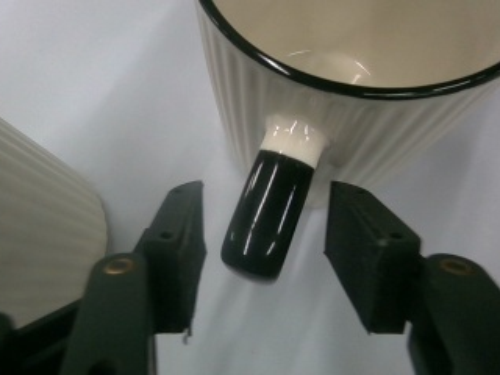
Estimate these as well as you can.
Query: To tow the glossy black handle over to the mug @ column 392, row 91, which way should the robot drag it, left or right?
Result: right
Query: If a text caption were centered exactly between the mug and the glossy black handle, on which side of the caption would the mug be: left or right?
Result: right
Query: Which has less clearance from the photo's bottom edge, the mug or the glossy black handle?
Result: the glossy black handle
